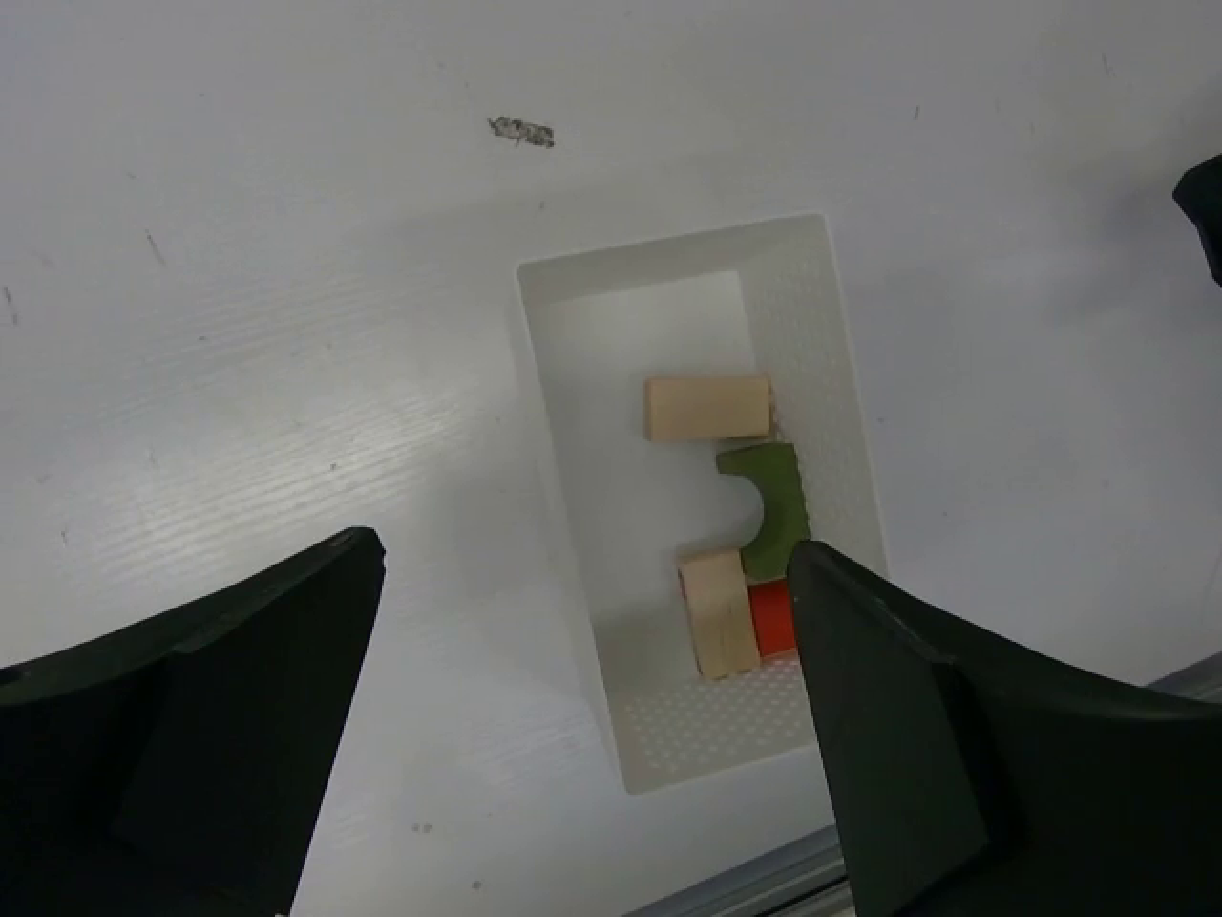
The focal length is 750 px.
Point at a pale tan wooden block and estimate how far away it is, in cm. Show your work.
Position in the image: (684, 405)
Edge pixels: (645, 409), (769, 407)
Size in the image = sqrt((769 - 645)^2 + (409 - 407)^2) = 124 px
True size: about 6.0 cm
Distance = focal length * true size / size in the image = 750 * 6.0 / 124 = 36.3 cm
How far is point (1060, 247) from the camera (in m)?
0.405
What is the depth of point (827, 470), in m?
0.327
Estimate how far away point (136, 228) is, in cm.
33.0
